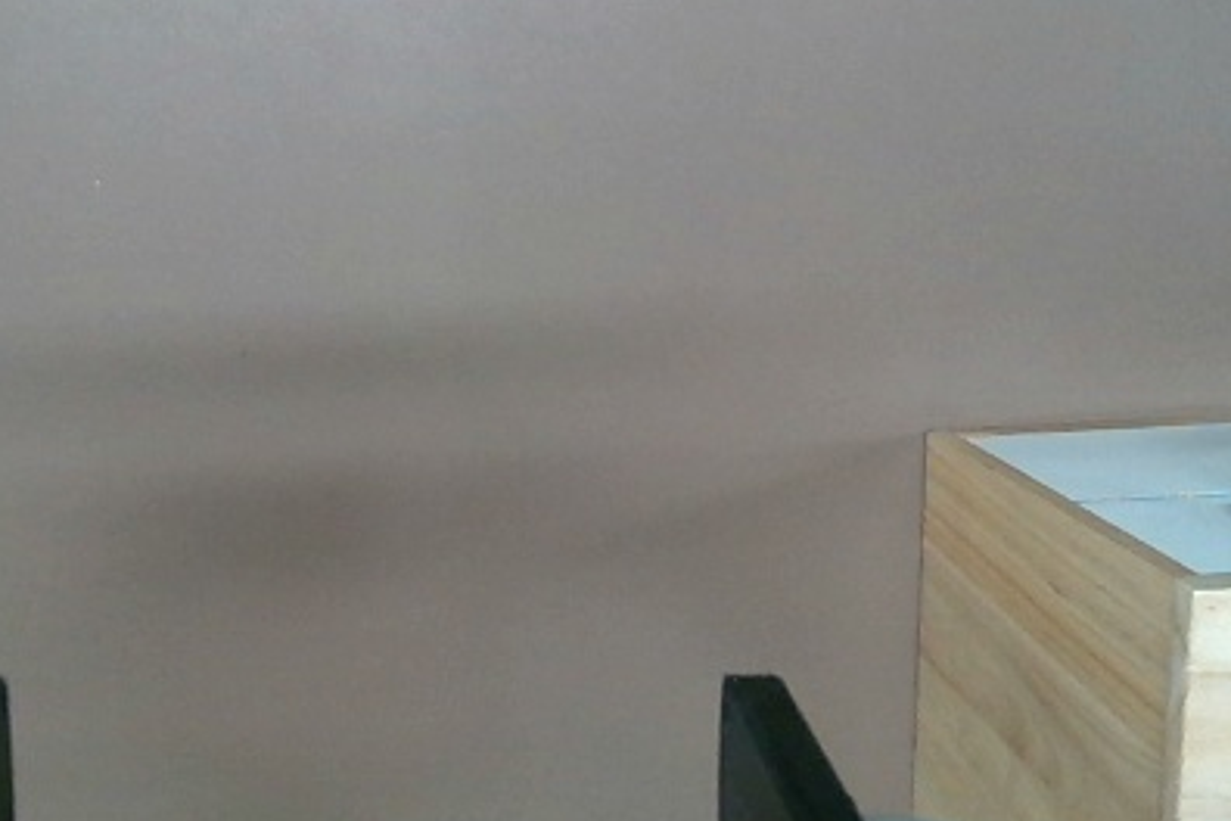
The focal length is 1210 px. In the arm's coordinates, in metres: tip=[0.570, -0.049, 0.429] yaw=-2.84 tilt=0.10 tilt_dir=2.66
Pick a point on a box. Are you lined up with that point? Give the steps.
Box: at (1176, 698)
Where the gripper would land: (363, 237)
Offset right in the picture ≈ 0.295 m
Offset up in the picture ≈ -0.153 m
Picture right, in the arm's axes = (cos(yaw), sin(yaw)) = (cos(-2.84), sin(-2.84)) = (-0.955, -0.297)
Picture up, in the arm's axes = (-sin(yaw), cos(yaw)) = (0.297, -0.955)
Move = offset right · picture right + offset up · picture up = 0.295 · (-0.955, -0.297) + (-0.153) · (0.297, -0.955) = (-0.327, 0.059) m
Goal = tip + move = (0.570, -0.049) + (-0.327, 0.059) = (0.243, 0.010) m
Length of the move = √((-0.327)² + 0.059²) = 0.332 m
Lined up (within 0.02 m)? 0.332 ≥ 0.02, so no
